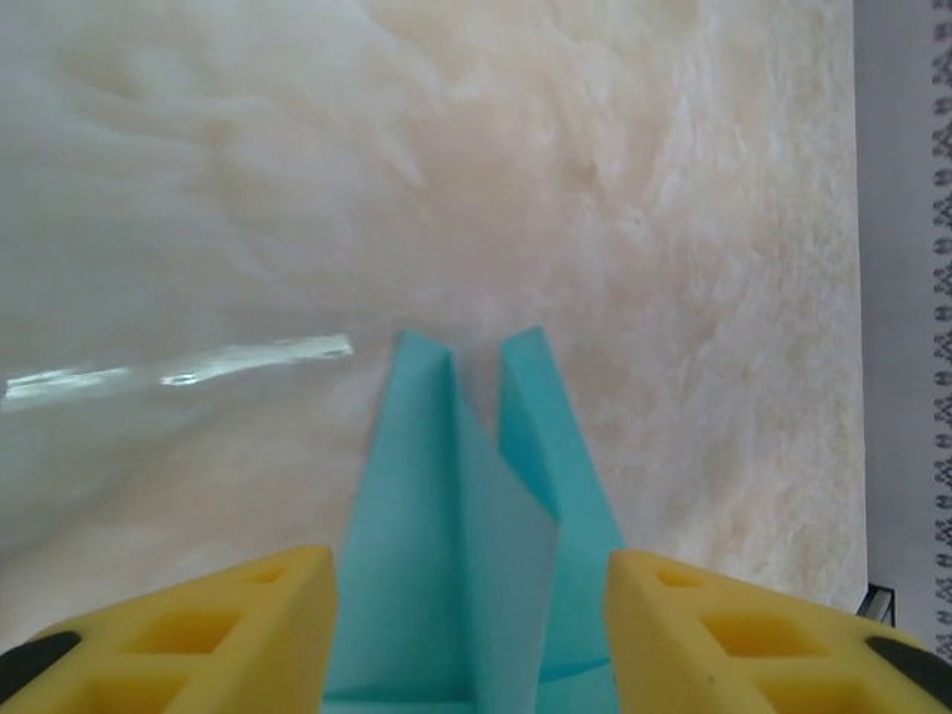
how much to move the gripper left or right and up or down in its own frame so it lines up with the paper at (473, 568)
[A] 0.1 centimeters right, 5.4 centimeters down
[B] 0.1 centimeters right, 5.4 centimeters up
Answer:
A
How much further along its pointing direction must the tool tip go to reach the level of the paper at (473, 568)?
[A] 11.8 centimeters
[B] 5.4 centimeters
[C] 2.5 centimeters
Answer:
B
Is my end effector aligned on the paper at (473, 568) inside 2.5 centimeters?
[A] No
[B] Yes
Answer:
A
